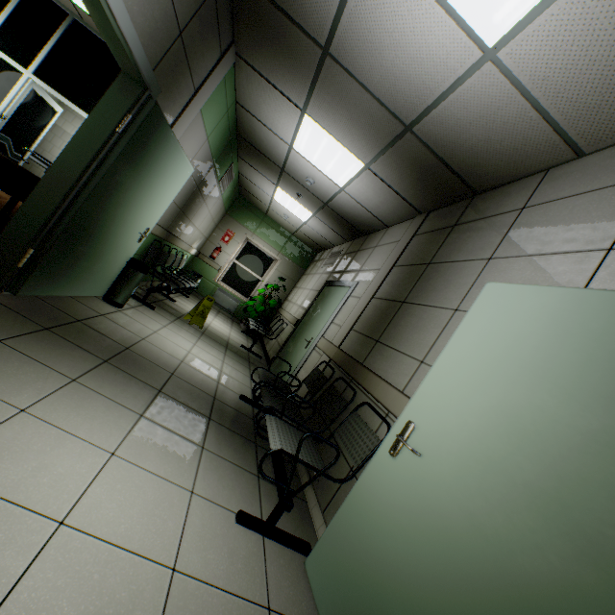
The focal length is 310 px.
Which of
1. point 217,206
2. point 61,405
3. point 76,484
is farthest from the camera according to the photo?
point 217,206

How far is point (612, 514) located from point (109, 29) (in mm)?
3467

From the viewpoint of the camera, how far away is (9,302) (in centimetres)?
248

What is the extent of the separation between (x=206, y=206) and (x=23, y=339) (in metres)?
5.19

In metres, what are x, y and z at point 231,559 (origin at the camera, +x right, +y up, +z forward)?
(-0.39, -1.28, 1.56)

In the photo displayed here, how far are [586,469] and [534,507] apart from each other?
8.7 inches

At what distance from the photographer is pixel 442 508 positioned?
1357mm

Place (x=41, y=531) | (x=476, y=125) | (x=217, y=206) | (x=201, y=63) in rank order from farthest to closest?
1. (x=217, y=206)
2. (x=201, y=63)
3. (x=476, y=125)
4. (x=41, y=531)

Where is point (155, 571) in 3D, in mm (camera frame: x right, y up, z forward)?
(-635, -1100, 1282)

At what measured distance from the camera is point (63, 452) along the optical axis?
5.02 ft

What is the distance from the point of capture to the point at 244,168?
22.6ft

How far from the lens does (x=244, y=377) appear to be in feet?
15.4

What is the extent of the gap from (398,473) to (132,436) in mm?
1619

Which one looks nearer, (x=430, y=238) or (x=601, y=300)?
(x=601, y=300)

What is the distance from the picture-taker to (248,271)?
9.71m

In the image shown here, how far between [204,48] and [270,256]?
6.93 m

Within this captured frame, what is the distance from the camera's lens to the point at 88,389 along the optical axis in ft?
6.88

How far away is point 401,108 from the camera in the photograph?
2.77 m

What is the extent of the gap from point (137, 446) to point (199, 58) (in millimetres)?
3460

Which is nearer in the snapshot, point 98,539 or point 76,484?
point 98,539

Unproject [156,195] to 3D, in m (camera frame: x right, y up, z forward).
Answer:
(-1.77, 1.31, 3.59)

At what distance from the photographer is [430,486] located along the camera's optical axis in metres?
1.46

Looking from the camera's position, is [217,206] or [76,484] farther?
[217,206]
